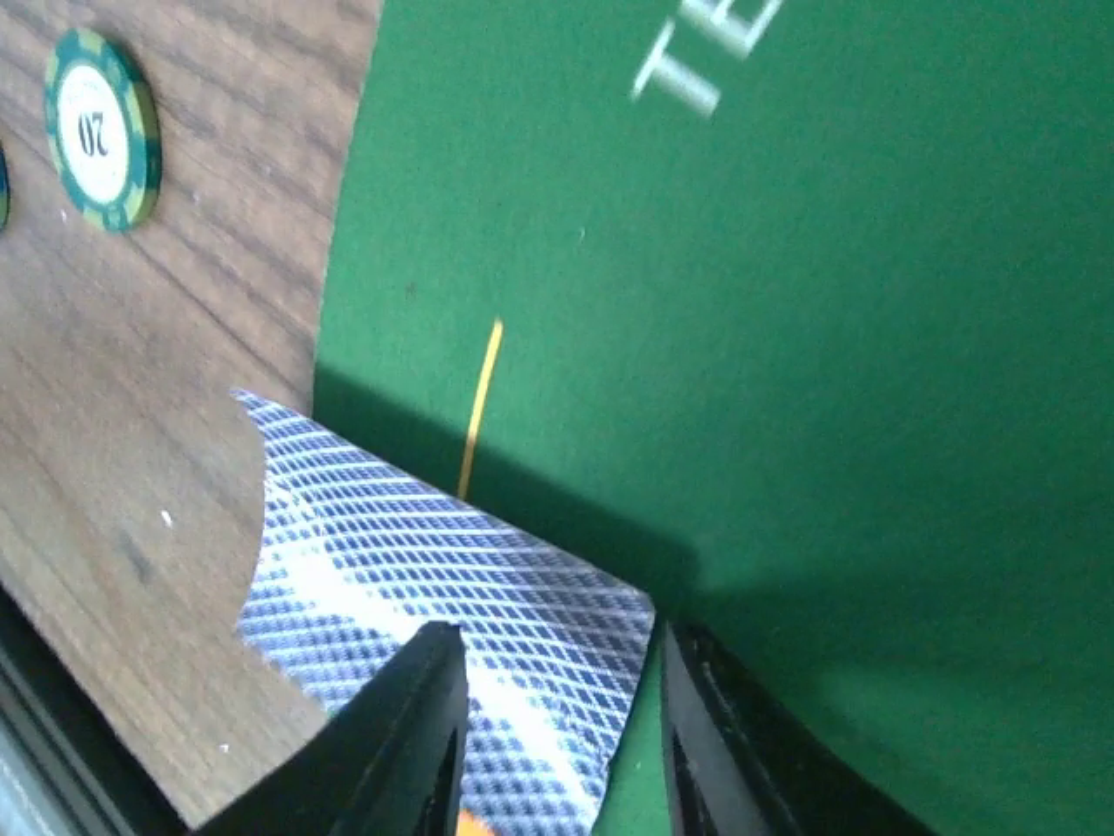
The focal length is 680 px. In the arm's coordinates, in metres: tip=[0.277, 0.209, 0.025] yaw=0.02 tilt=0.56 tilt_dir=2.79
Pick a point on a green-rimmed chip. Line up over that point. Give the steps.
Green-rimmed chip: pixel (101, 122)
Where the gripper would land: (581, 646)
Gap right in the picture ≈ -0.115 m
Gap up in the picture ≈ 0.082 m
Picture right, in the arm's axes = (cos(yaw), sin(yaw)) = (cos(0.02), sin(0.02)) = (1.000, 0.020)
Picture up, in the arm's axes = (-sin(yaw), cos(yaw)) = (-0.020, 1.000)
Move = gap right × picture right + gap up × picture up = -0.115 × (1.000, 0.020) + 0.082 × (-0.020, 1.000) = (-0.117, 0.080) m
Target = tip + move = (0.277, 0.209) + (-0.117, 0.080) = (0.160, 0.289) m
Distance to move = √((-0.117)² + 0.080²) = 0.142 m
Lined up before moving (within 0.02 m)? 0.142 ≥ 0.02, so no
